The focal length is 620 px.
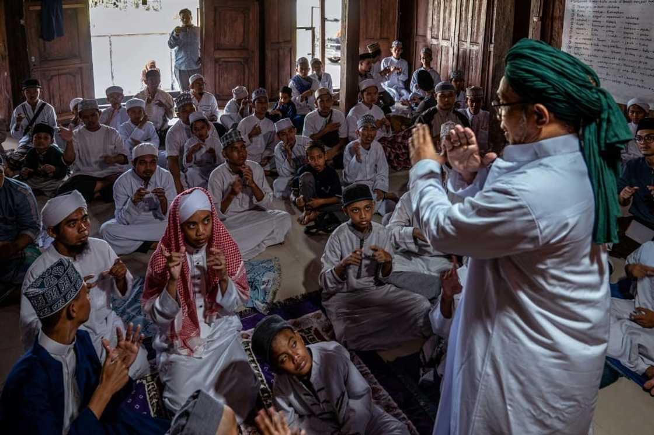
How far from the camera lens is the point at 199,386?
3.64 m

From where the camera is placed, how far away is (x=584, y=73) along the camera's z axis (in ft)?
5.61

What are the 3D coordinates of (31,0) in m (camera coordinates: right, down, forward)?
(-4.71, -3.45, 9.91)

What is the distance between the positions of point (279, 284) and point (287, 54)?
8447 millimetres

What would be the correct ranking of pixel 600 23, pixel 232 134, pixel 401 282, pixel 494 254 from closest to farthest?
pixel 494 254 → pixel 401 282 → pixel 232 134 → pixel 600 23

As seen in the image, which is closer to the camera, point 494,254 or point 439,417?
point 494,254

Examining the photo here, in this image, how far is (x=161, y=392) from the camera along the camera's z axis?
382cm

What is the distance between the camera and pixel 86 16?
10789 millimetres

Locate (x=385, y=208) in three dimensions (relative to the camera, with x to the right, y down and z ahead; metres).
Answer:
(0.63, -0.09, 6.66)

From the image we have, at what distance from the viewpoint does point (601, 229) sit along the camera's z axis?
5.73 feet

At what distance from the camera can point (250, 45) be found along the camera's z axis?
1225 centimetres

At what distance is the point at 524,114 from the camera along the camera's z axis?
179cm

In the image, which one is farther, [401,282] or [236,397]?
[401,282]

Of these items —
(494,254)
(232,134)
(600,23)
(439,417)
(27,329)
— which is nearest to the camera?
(494,254)

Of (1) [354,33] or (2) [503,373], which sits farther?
(1) [354,33]

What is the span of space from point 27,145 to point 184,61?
442cm

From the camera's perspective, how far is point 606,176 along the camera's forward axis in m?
1.76

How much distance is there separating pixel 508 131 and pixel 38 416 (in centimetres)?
208

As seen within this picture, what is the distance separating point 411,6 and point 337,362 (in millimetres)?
10766

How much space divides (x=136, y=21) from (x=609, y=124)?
61.1ft

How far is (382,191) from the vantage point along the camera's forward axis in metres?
6.83

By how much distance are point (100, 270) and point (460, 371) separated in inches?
104

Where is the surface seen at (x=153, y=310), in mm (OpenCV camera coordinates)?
(-995, 535, 3566)
